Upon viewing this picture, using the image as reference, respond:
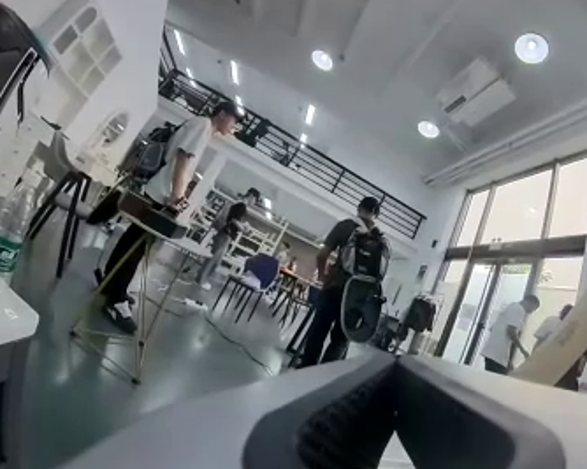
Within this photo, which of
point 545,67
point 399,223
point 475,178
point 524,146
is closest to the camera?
point 545,67

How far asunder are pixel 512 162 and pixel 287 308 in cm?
512.4

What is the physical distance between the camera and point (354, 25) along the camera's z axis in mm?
4917

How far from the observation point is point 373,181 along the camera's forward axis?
6626 mm

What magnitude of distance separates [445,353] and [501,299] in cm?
143.7

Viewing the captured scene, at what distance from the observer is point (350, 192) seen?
651.7 cm

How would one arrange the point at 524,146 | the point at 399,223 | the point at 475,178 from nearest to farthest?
the point at 524,146
the point at 475,178
the point at 399,223

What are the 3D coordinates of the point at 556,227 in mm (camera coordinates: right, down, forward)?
(3907, -100, 2709)

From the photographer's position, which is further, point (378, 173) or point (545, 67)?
point (378, 173)

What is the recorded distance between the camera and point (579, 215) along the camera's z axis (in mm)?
2356

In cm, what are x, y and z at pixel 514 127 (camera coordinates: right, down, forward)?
(443.5, -236.3, 400.7)

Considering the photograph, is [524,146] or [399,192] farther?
[399,192]

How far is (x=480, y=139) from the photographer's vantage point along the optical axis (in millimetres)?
4883

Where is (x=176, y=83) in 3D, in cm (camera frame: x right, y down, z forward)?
(-295.9, -346.0, 604.3)

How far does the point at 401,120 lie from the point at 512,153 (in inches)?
117.62

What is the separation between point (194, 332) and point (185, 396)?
912 mm

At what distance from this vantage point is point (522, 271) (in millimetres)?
3104

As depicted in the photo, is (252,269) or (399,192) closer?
(252,269)

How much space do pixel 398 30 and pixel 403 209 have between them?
423.1 cm

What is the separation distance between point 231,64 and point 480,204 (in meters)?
7.348

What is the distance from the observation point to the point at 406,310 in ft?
15.762

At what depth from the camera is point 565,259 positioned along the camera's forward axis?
241.0 cm

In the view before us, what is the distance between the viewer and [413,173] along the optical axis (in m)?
6.550
